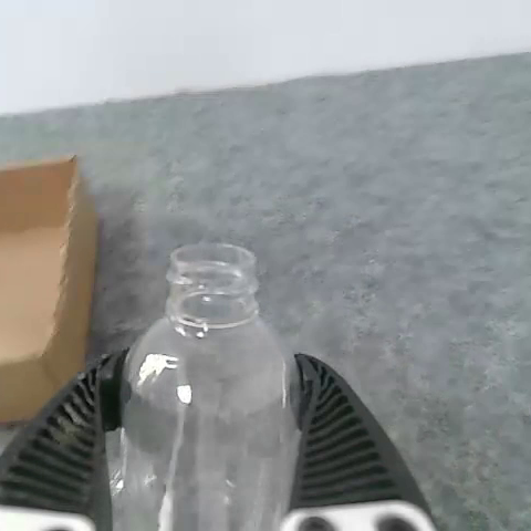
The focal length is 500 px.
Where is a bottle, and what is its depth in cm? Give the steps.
Position in the image: (210, 392)
Opposite edges: (124, 386), (297, 389)
Span in pixels = √((297 - 124)² + (389 - 386)²) = 173 px
Actual span ≈ 4.0 cm
Distance = focal length · actual span / span in pixels = 500 · 4.0 / 173 = 11.6 cm
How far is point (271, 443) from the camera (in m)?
0.116
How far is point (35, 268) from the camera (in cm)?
34.8
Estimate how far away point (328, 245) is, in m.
0.298
